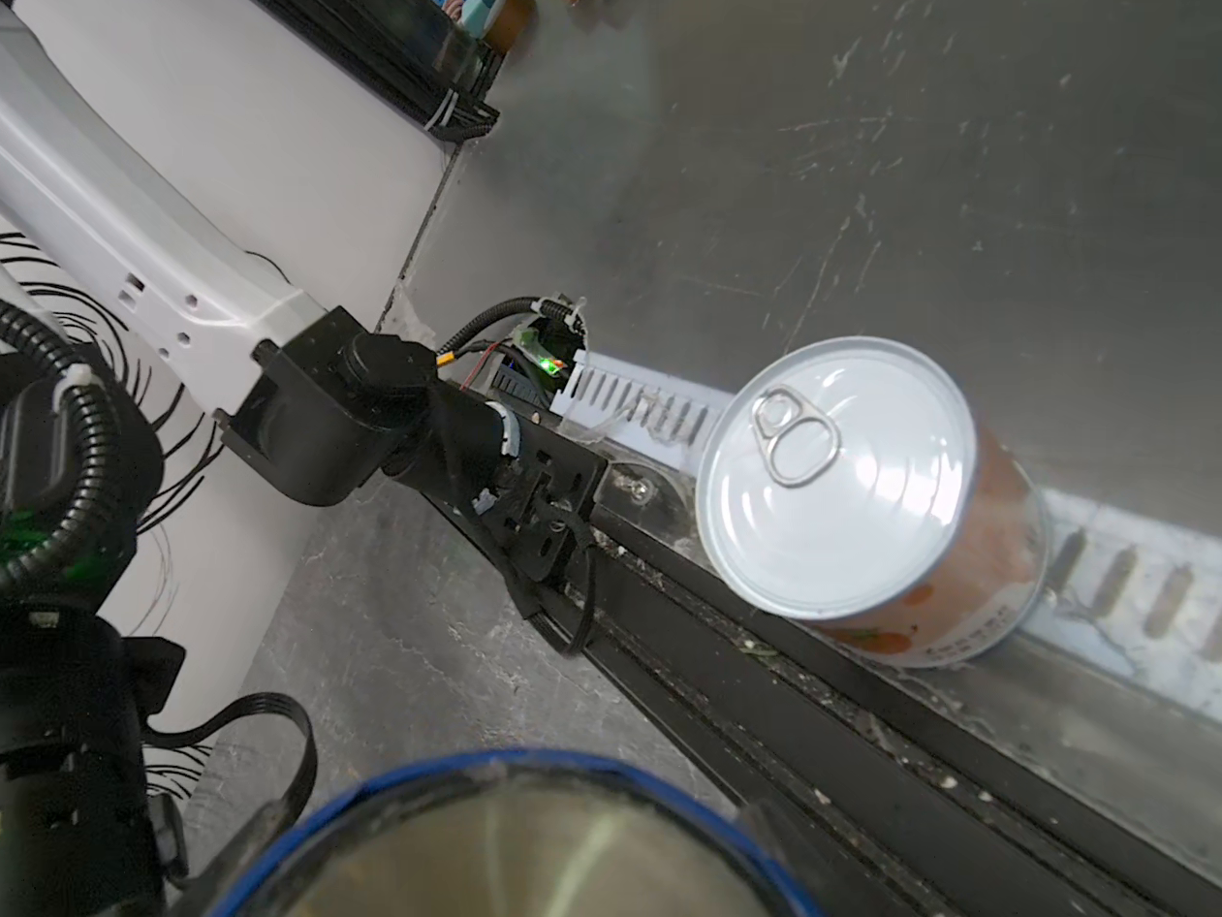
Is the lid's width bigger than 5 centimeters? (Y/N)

Y

